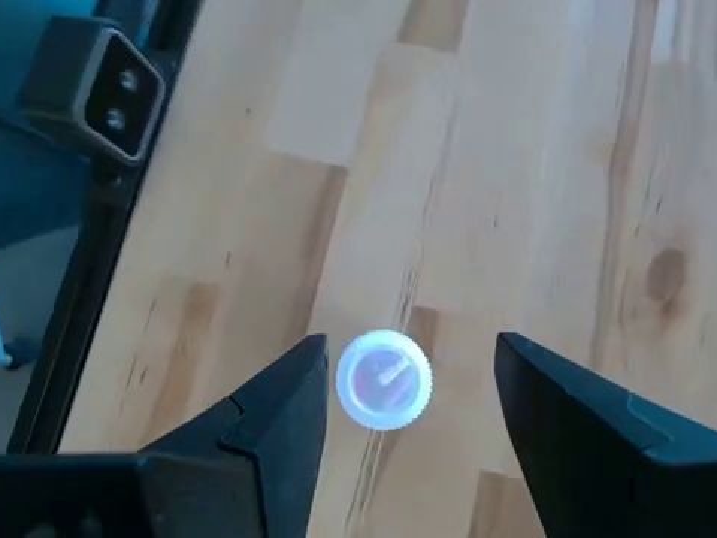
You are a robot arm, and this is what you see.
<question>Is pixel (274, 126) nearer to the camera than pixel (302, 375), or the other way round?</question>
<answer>Looking at pixel (302, 375) and pixel (274, 126), what sits nearer the lens is pixel (302, 375).</answer>
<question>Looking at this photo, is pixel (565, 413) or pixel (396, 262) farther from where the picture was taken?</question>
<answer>Out of pixel (565, 413) and pixel (396, 262), the one further from the camera is pixel (396, 262).</answer>
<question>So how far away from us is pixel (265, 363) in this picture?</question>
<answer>The z-distance from the camera to pixel (265, 363) is 216 mm.</answer>
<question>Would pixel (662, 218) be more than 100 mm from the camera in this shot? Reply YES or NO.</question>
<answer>YES</answer>
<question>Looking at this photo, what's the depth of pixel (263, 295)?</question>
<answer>The distance from the camera to pixel (263, 295) is 221 mm.</answer>
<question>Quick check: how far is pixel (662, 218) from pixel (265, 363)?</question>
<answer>In the real scene, pixel (662, 218) and pixel (265, 363) are separated by 194 mm, point to point.</answer>
